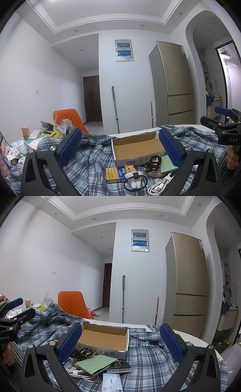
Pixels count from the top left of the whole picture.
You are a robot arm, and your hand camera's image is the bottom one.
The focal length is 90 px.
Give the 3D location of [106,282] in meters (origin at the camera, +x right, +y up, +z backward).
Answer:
(-0.640, 0.700, -4.374)

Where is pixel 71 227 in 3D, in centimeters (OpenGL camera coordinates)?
(-123.6, 174.1, -161.4)

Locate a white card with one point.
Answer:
[111,383]

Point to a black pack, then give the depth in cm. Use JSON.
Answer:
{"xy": [119, 367], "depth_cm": 18.9}

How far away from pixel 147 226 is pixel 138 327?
5.970 feet

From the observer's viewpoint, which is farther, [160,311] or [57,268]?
[57,268]

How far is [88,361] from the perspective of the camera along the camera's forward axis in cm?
19.6

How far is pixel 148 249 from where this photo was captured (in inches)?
55.56

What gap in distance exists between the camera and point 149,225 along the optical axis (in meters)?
1.360

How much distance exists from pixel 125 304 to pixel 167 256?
1065mm

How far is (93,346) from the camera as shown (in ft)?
1.039

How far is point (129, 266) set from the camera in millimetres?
1508

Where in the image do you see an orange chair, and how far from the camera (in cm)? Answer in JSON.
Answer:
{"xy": [72, 304], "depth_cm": 99.7}

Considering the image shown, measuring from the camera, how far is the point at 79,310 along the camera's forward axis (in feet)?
3.499

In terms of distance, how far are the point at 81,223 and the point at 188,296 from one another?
98.68 inches

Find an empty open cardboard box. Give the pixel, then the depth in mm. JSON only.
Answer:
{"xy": [104, 338], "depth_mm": 387}

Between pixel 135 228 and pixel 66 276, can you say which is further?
pixel 66 276

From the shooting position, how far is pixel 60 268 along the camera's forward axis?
5.705ft

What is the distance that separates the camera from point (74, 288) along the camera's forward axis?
7.849ft

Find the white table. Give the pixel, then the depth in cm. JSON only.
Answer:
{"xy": [188, 336], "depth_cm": 38.2}

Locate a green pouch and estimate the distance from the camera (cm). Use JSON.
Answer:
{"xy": [96, 363], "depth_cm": 19.3}

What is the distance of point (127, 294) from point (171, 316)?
0.790 meters
